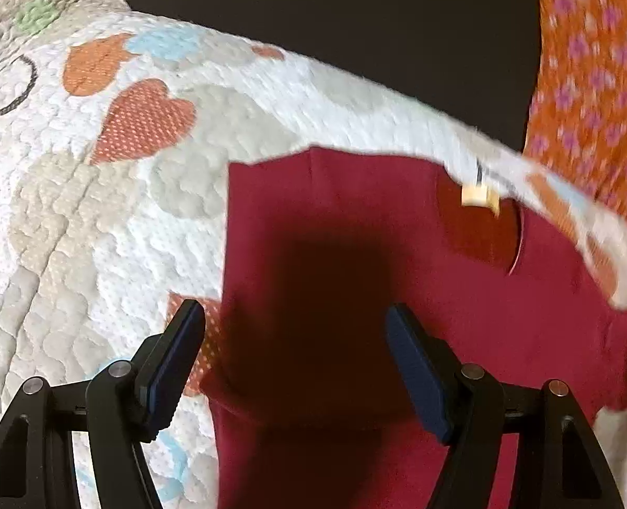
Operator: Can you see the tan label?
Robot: Yes.
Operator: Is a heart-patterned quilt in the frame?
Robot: Yes.
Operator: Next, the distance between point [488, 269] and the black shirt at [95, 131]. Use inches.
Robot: I can't spot any black shirt.
